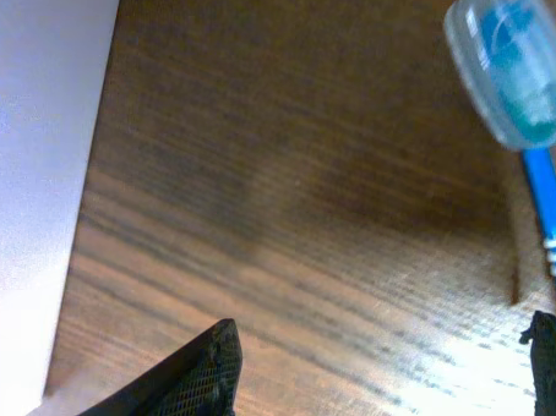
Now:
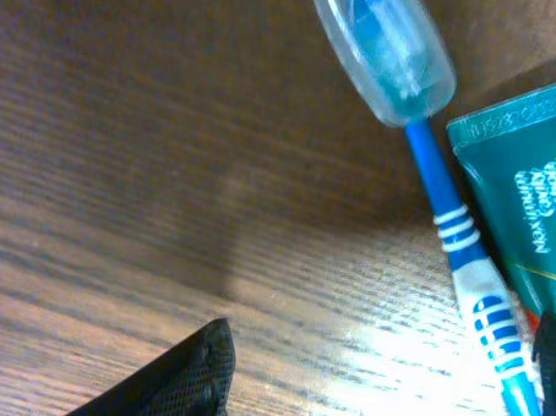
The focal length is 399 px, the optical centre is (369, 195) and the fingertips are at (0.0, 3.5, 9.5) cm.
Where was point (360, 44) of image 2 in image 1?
[497, 72]
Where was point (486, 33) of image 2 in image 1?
out of view
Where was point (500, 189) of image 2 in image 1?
out of view
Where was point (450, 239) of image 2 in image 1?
out of view
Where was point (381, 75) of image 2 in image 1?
[513, 101]
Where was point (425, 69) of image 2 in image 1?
out of view
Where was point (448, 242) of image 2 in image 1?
out of view
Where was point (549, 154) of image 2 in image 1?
out of view
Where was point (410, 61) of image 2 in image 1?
[547, 89]
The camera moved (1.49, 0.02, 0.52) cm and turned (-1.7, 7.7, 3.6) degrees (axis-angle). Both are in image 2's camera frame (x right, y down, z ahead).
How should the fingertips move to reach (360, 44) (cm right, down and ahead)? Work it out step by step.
Match in image 1: (497, 72)
Lens distortion: small
Without the rotation = (497, 72) rotated by (1.7, -7.7, -3.6) degrees = (433, 57)
Disparity in x = 433 - 360 = 73 px
Pixels from centre = 433 - 369 = 64 px
Depth = (focal length · move right - pixels from centre · move ahead) / disparity = (399 · 1.49 - 64 · 0.52) / 73 = (594.51 - 33.28) / 73 = 561.23 / 73 = 7.7 cm
Right of the camera = (x - centre x) · depth / focal length = (360 - 369) · 7.7 / 399 = -0.2 cm
Down from the camera = (y - centre y) · depth / focal length = (44 - 195) · 7.7 / 399 = -2.9 cm
From the fingertips = (right, down, depth) - fingertips = (-0.2, -2.9, 7.7) - (0.0, 3.5, 9.5) = (-0.2, -6.4, -1.8) cm
Would the fingertips close on that exact spot? no
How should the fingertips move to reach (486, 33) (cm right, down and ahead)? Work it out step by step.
Match in image 1: out of view, so can't triangulate
Depth ≈ 9.6 cm
Right of the camera = (x - centre x) · depth / focal length = (486 - 369) · 9.6 / 399 = 2.8 cm
Down from the camera = (y - centre y) · depth / focal length = (33 - 195) · 9.6 / 399 = -3.9 cm
From the fingertips = (right, down, depth) - fingertips = (2.8, -3.9, 9.6) - (0.0, 3.5, 9.5) = (2.8, -7.4, 0.1) cm
Would the fingertips close on that exact spot? no
